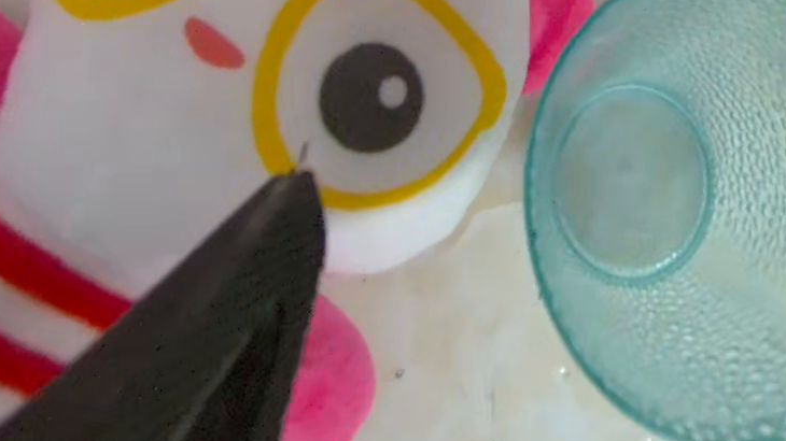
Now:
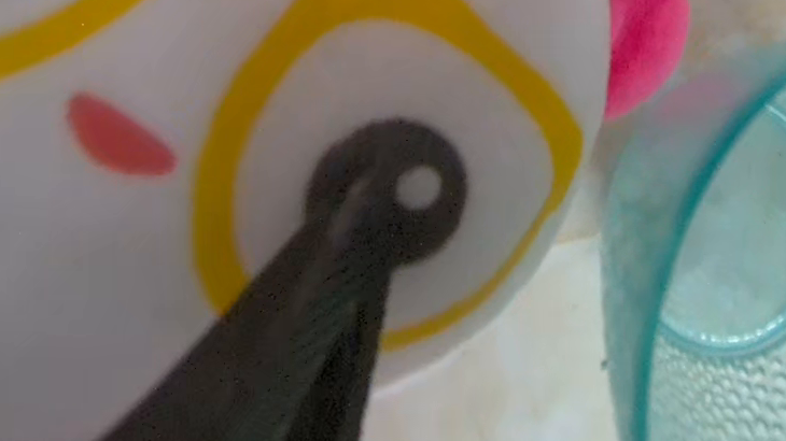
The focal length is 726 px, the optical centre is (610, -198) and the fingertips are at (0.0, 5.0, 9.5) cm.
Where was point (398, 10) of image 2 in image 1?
out of view
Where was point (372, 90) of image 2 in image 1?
[362, 24]
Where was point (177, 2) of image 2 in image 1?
out of view
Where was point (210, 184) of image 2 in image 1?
[264, 74]
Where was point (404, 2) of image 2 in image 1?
out of view
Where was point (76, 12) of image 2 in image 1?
out of view
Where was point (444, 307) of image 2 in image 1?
[408, 181]
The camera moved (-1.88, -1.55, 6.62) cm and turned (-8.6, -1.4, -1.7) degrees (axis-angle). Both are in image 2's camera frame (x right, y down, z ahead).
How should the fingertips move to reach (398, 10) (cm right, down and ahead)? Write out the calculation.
Same point in image 1: out of view, so can't triangulate
Estimated depth: about 9.6 cm
Right of the camera = (x - centre x) * depth / focal length = (398 - 610) * 9.6 / 726 = -2.8 cm
Down from the camera = (y - centre y) * depth / focal length = (10 - (-198)) * 9.6 / 726 = 2.8 cm
Offset = (right, down, depth) - fingertips = (-2.8, 2.8, 9.6) - (0.0, 5.0, 9.5) = (-2.8, -2.2, 0.1) cm
Between the fingers? no
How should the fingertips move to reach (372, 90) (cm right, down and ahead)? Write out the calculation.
Same point in image 1: (362, 24)
Lens distortion: small
Corrected for the turn = (362, 24) rotated by (8.6, 1.4, 1.7) degrees = (385, -99)
Parallax in y = -99 - 90 = -189 px
Pixels from centre = -99 - (-198) = 99 px
Depth = (focal length * move down - pixels from centre * move ahead) / parallax = (726 * (-1.55) - 99 * 6.62) / (-189) = (-1125.3 - 655.38) / (-189) = -1780.68 / (-189) = 9.4 cm
Right of the camera: about -3.1 cm
Down from the camera: about 3.5 cm
Offset = (right, down, depth) - fingertips = (-3.1, 3.5, 9.4) - (0.0, 5.0, 9.5) = (-3.1, -1.5, -0.1) cm
Between the fingers? maybe
